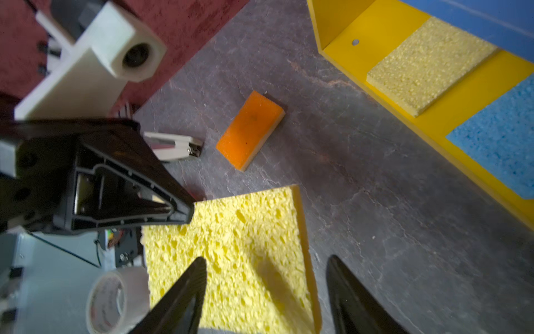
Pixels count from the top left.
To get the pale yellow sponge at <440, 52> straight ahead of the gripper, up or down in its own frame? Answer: Up
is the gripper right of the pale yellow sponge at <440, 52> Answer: No
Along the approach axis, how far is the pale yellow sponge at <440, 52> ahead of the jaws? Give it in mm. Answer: 178 mm
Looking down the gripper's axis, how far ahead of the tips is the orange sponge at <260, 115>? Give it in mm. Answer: 243 mm
